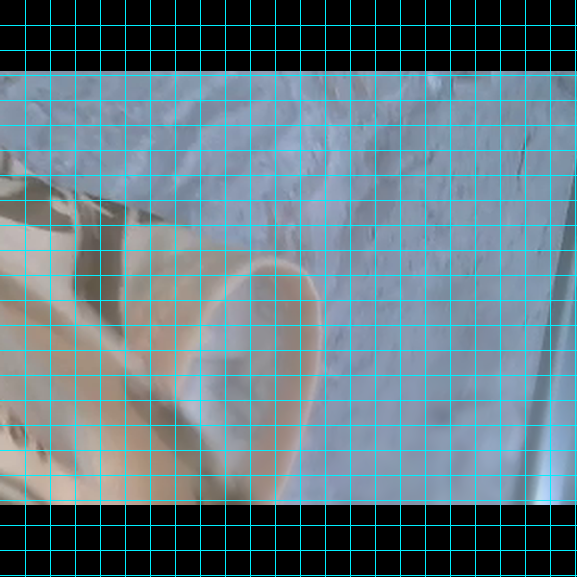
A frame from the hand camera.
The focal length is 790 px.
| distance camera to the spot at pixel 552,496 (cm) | 19.9 |
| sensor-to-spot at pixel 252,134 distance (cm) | 18.3 |
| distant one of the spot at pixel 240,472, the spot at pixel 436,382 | spot at pixel 436,382 |
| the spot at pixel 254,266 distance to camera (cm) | 13.5 |
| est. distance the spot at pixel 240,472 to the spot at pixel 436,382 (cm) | 6.1 |
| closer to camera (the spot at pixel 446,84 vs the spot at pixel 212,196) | spot at pixel 212,196 |
